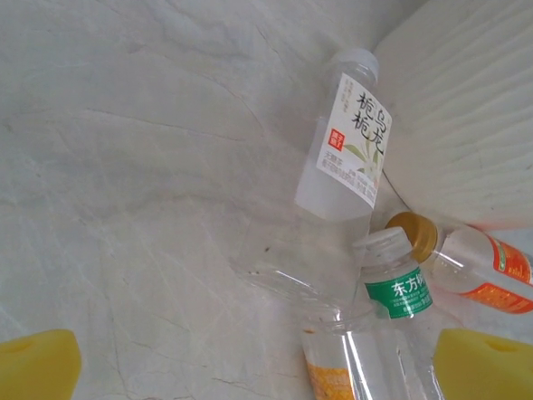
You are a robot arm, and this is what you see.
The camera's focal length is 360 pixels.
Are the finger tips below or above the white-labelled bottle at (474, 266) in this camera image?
The finger tips appear below the white-labelled bottle at (474, 266) in the camera image.
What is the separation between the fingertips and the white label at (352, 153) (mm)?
167 millimeters from the fingertips.
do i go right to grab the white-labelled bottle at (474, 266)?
yes
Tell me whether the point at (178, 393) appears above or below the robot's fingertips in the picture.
In the picture, the point at (178, 393) is below the robot's fingertips.
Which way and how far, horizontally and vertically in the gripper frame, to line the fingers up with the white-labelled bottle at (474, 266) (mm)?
The gripper should go 175 millimeters right and 88 millimeters down.
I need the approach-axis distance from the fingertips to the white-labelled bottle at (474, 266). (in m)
0.164 meters along the approach axis.
